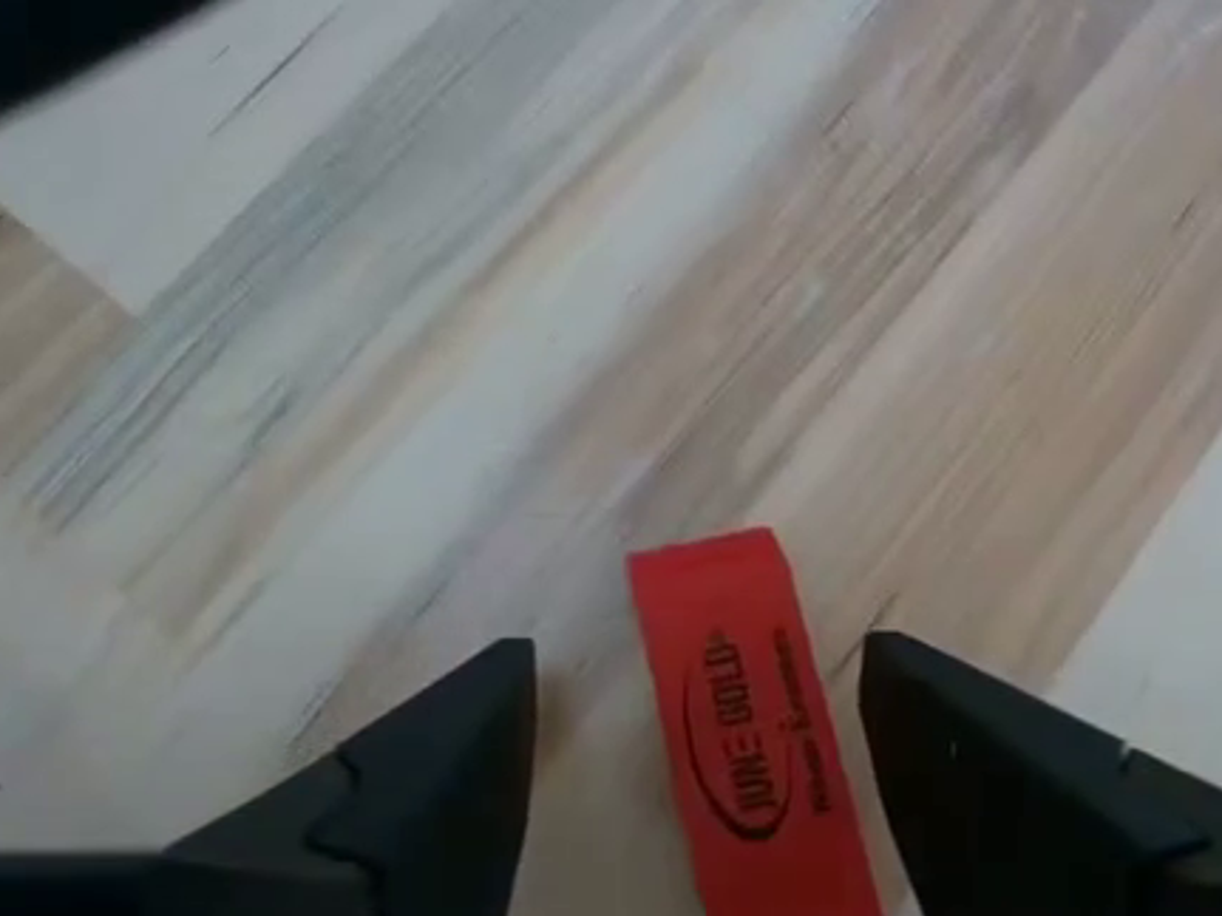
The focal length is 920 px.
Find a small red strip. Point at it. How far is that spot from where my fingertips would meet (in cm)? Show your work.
Where the fingertips would meet: pixel (706, 680), depth ≈ 11.0 cm
Small red strip: pixel (769, 818), depth ≈ 10.8 cm
Ahead = object depth - fingertip depth = 10.8 - 11.0 = -0.2 cm
Right of the fingertips ≈ 0.7 cm
Down from the fingertips ≈ 1.6 cm
Distance = √(ahead² + right² + down²) = √((-0.2)² + 0.7² + 1.6²) = 1.8 cm
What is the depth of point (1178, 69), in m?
0.140
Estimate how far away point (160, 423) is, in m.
0.129
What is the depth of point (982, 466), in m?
0.125
